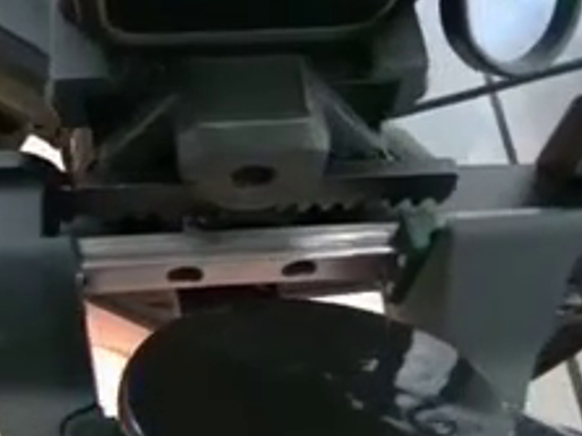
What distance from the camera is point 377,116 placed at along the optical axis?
14.5cm

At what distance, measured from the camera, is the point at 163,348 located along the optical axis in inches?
4.02

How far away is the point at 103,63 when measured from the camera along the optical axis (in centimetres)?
13.1

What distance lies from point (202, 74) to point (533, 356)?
67mm

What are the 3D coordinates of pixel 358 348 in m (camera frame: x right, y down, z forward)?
(0.008, 0.016, 0.105)

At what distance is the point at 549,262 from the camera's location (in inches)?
5.14

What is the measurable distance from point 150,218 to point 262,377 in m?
0.056

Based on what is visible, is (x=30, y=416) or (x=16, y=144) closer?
(x=30, y=416)

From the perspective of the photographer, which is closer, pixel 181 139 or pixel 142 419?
pixel 142 419

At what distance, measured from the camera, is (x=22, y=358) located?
4.63 inches

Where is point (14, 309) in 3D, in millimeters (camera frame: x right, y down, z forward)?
(-39, 13, 116)

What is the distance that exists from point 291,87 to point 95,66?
0.099ft

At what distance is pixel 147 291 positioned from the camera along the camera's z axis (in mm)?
161

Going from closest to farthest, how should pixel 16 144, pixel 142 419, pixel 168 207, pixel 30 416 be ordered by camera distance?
pixel 142 419 < pixel 30 416 < pixel 168 207 < pixel 16 144

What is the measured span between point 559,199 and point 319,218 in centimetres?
4.2

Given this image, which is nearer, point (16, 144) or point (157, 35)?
point (157, 35)

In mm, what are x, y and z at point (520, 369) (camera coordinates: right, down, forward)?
(35, 24, 134)

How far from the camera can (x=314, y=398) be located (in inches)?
3.75

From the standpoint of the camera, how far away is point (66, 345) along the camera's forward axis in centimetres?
11.8

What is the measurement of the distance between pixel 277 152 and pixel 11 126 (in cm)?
35.9

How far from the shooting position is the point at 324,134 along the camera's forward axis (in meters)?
0.131

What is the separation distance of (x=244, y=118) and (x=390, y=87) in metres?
0.027

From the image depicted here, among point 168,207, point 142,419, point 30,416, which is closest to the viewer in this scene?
point 142,419
